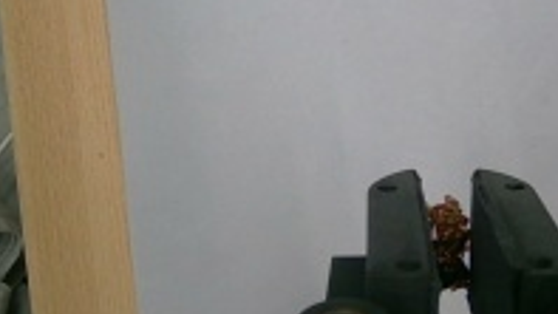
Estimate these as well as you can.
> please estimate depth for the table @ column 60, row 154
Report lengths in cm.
approx. 20.8 centimeters
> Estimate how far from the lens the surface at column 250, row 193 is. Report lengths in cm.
approx. 17.3 centimeters
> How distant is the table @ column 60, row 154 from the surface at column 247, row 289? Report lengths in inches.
approx. 3.1 inches
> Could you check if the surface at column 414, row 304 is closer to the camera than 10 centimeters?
yes
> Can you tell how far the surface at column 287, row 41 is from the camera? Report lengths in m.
approx. 0.175 meters
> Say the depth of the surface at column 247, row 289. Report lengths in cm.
approx. 17.0 centimeters
